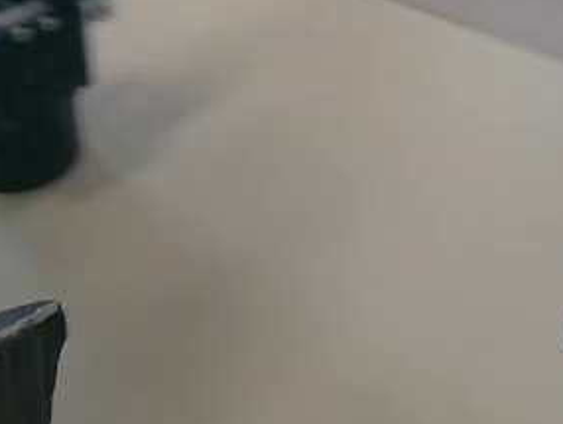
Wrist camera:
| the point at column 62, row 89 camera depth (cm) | 26.3 |
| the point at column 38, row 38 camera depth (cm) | 24.9 |
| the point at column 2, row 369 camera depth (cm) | 8.0 |
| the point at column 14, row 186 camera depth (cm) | 26.5 |
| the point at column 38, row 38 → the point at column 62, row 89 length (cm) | 2.1 |
